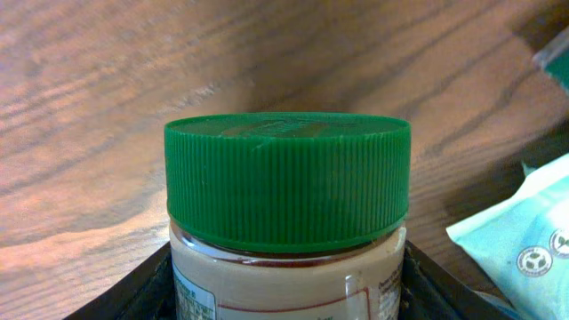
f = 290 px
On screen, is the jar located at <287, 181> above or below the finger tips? above
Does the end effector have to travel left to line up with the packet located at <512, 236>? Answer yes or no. no
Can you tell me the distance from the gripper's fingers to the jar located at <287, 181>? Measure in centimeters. 5.0 centimeters
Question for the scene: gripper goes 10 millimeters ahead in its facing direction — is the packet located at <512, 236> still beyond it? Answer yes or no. yes
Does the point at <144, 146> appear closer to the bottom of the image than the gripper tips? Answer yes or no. no
